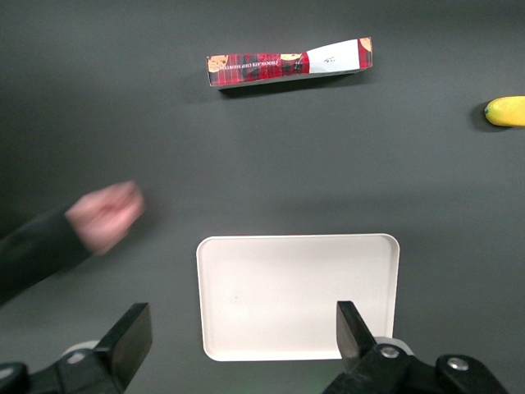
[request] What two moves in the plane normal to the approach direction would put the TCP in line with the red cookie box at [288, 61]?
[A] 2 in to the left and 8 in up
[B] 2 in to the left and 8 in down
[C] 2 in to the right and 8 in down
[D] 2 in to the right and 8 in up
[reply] [D]
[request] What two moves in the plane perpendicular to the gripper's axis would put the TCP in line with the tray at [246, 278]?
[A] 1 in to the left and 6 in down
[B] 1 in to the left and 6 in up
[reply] [A]
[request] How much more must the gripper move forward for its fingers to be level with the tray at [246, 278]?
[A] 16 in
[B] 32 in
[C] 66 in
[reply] [A]
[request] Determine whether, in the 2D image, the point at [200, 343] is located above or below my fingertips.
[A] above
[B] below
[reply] [B]
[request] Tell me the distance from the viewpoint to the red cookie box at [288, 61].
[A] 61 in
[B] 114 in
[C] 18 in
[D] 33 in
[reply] [C]
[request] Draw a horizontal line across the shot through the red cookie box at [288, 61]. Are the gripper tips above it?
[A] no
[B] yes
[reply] [A]
